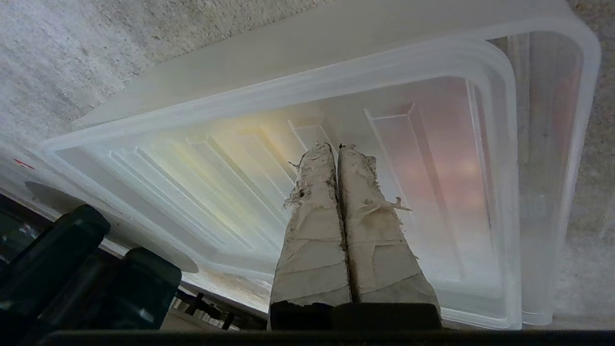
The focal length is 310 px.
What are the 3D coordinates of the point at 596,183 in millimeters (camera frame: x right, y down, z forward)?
(160, 4, 170)

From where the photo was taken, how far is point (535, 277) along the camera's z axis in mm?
252

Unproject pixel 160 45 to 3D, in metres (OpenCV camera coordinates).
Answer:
(-0.108, -0.094, 0.223)

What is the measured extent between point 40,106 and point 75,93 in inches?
4.46

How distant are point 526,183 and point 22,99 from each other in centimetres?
55.1

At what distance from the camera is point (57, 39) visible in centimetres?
26.3

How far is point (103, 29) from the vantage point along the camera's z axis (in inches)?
9.08

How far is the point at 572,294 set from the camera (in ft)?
0.845

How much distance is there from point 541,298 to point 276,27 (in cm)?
31.1

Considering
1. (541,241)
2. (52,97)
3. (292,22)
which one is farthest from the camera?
(52,97)

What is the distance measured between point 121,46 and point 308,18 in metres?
0.163

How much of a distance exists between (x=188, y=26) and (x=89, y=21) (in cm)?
9.4

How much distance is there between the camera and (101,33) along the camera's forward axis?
0.772ft

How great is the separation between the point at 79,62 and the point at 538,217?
0.390 m

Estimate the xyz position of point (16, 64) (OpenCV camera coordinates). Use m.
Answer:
(-0.312, -0.119, 0.329)

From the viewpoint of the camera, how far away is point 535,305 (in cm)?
28.3

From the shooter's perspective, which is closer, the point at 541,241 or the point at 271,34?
the point at 271,34

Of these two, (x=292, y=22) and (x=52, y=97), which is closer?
(x=292, y=22)

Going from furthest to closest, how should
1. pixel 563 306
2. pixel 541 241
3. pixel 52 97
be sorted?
pixel 52 97, pixel 563 306, pixel 541 241

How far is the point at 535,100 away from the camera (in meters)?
0.142

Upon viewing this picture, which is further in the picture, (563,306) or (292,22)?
(563,306)

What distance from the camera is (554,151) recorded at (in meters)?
0.159

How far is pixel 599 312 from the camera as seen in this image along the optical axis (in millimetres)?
263
